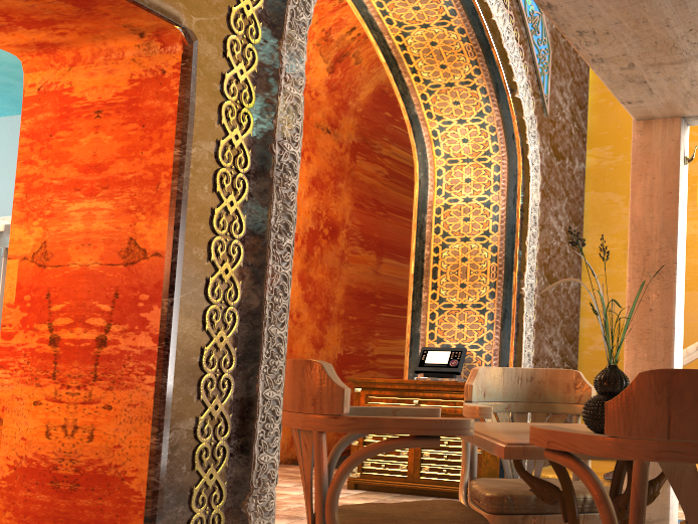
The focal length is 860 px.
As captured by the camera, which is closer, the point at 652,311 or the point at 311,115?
the point at 652,311

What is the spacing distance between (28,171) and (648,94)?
3176 mm

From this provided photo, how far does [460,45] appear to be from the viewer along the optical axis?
762 cm

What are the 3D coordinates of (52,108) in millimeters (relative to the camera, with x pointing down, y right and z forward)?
(-784, -1501, 4796)

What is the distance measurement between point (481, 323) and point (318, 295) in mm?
3228

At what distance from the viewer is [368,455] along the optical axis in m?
2.54

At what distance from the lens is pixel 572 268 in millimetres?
9379

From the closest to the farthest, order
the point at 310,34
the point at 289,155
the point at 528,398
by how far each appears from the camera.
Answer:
1. the point at 528,398
2. the point at 289,155
3. the point at 310,34

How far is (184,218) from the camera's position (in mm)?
4283

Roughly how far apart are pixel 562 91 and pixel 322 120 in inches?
125

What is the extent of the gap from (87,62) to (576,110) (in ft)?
20.4

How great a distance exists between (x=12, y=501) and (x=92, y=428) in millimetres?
620

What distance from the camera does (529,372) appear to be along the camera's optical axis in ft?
13.1

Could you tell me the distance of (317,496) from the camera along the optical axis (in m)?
2.59

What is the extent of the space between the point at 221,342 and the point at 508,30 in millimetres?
4337

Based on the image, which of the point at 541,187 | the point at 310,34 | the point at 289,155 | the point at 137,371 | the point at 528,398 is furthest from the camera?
the point at 310,34

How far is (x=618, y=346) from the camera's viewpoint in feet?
9.46

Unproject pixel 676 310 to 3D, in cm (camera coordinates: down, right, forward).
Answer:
(24, 162, 404)

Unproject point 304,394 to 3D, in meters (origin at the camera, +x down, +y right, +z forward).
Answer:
(0.41, -0.12, 2.67)

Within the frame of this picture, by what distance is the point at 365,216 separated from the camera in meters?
11.8

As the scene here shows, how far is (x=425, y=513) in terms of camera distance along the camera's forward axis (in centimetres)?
288

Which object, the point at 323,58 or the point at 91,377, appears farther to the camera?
the point at 323,58

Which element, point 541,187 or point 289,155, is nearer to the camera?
point 289,155
